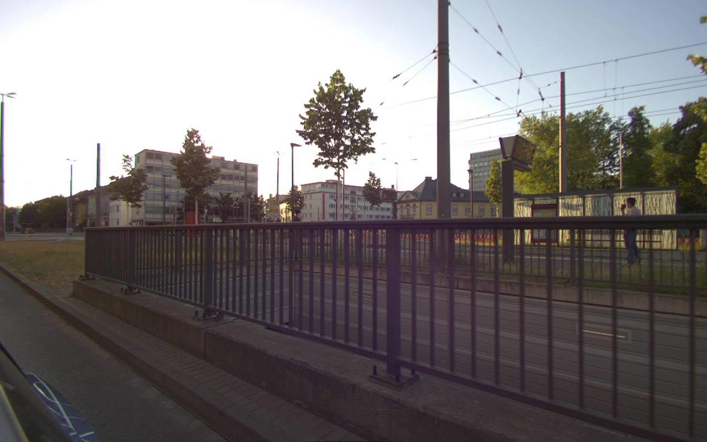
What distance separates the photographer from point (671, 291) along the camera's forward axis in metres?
5.59

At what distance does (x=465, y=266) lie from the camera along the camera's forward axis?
897cm

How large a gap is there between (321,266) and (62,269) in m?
9.42

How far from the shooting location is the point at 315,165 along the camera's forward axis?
1173 cm

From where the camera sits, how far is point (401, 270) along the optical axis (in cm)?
885

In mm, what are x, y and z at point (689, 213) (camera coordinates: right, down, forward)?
(1293, -23, 1390)

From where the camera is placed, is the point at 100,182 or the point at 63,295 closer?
the point at 63,295

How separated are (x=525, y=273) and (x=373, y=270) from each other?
3.38 meters

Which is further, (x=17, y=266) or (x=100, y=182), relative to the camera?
(x=100, y=182)

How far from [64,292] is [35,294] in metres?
0.49

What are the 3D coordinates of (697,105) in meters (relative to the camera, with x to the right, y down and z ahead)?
(6.77, -2.15, 7.13)

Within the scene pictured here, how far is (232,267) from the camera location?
11505 mm

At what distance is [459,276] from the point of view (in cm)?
767

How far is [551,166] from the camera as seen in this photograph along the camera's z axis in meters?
59.5

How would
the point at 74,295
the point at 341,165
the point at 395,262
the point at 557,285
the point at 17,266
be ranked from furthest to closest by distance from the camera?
the point at 17,266 > the point at 341,165 > the point at 395,262 > the point at 74,295 > the point at 557,285

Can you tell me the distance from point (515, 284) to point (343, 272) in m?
4.28

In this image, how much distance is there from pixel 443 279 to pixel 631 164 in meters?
57.2

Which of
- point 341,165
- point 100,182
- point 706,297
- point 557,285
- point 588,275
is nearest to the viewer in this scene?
point 706,297

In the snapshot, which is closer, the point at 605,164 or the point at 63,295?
the point at 63,295

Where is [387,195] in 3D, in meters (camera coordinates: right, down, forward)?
(2.81, -1.63, 25.83)

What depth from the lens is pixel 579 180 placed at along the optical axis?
5929cm

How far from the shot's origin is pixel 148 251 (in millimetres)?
5010

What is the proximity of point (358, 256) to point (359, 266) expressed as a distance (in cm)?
30
